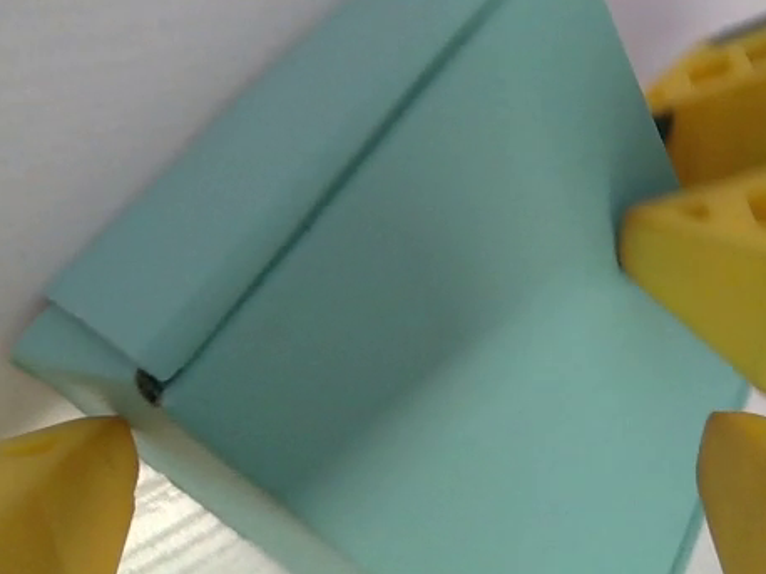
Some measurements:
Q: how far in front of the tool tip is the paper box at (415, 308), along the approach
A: 8 mm.
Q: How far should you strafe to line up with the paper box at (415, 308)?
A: 1 mm to the right.
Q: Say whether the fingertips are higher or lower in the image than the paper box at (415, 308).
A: Lower.
